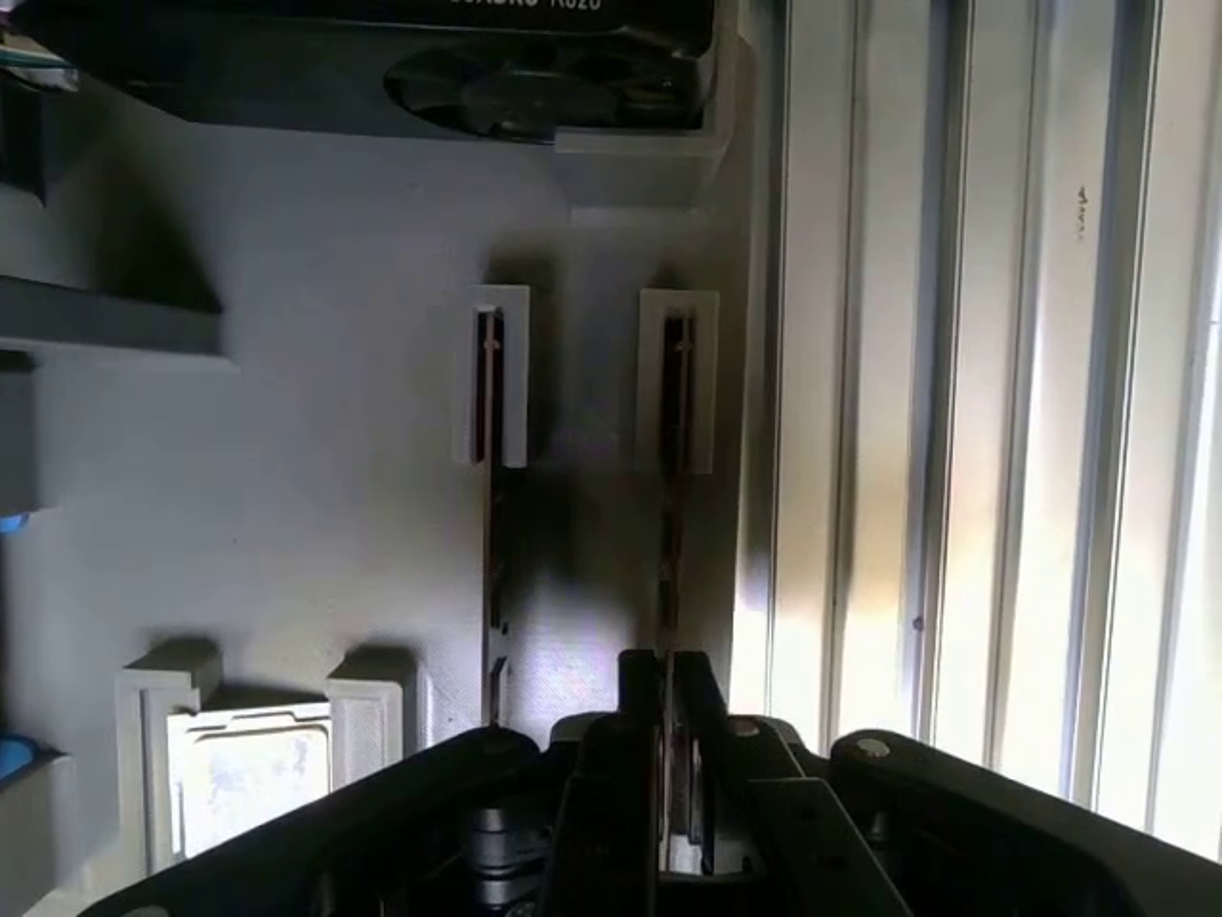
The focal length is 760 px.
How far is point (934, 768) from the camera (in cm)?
10.5
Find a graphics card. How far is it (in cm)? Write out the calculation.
Pixel: (388, 67)
Opposite edges: (84, 71), (711, 71)
Span in pixels = 711 - 84 = 627 px
Actual span ≈ 9.2 cm
Distance = focal length · actual span / span in pixels = 760 · 9.2 / 627 = 11.2 cm
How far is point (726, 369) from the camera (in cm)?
16.9
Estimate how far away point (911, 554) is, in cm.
17.6
